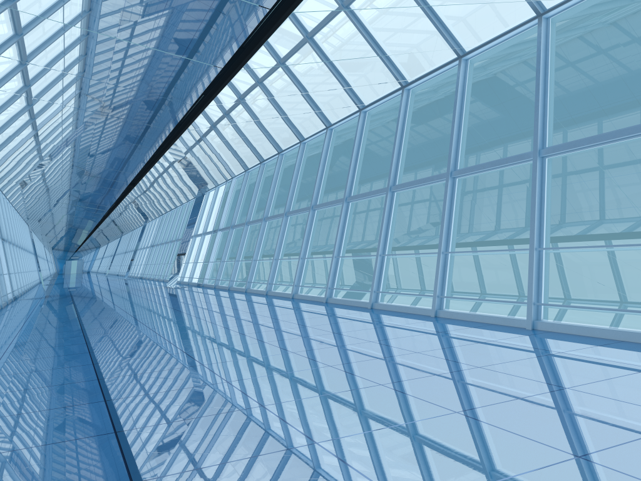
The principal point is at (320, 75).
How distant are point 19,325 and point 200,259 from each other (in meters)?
12.5

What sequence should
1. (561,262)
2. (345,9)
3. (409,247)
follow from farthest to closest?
(561,262) → (409,247) → (345,9)

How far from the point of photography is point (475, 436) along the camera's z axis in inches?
119

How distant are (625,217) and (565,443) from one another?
57.3m

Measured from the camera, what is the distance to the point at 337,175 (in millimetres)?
37808

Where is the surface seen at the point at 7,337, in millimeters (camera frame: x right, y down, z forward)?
(-5191, 4339, 8782)

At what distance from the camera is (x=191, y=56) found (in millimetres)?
7163

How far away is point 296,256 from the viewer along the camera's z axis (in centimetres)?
3235

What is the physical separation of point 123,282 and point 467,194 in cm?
2809

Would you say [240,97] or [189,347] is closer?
[189,347]

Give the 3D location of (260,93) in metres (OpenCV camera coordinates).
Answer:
(-1.04, 0.32, 9.23)

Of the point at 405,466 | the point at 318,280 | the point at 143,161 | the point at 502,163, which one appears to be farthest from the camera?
the point at 318,280

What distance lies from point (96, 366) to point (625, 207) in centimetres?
5687

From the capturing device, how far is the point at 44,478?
277 centimetres

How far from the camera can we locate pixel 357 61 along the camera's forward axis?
28.3 feet

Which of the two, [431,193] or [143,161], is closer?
[143,161]

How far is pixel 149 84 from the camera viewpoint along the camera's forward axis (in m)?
8.39

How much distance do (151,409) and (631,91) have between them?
61.5 m

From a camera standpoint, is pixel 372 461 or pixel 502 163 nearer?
pixel 372 461

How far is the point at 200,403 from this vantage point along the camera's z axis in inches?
160

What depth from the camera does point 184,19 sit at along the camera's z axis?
20.3 feet

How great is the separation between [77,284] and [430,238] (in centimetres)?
2531

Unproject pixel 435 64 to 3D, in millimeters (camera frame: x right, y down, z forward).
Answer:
(2240, -203, 10336)
